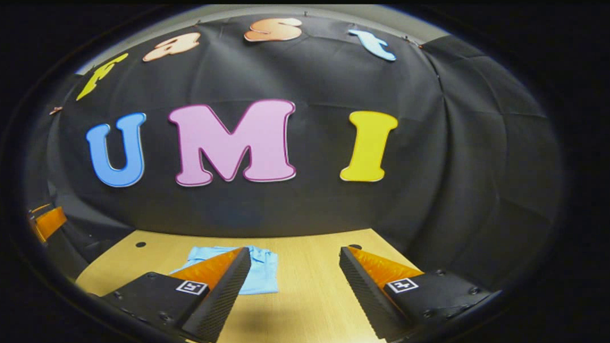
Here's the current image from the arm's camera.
Operator: From this vantage point, how far off is point column 406, row 231 (cm)? Round it.
Robot: 66
Operator: Is point column 349, row 194 more remote from the camera than point column 251, row 281? True or false?
Robot: True
Operator: Give me the difference in range between point column 211, row 212 and point column 302, row 292, the first being farther. Answer in cm. Round it.
Robot: 17
Operator: Which is the more faraway one, point column 282, row 79 or point column 399, row 91?
Robot: point column 399, row 91
Operator: How far is point column 349, row 194 to point column 399, row 91 (cm)? Round it.
Robot: 49
Operator: Roughly how far is point column 211, row 212 from point column 251, row 281 in the actual scene (cm)? Round it.
Robot: 31
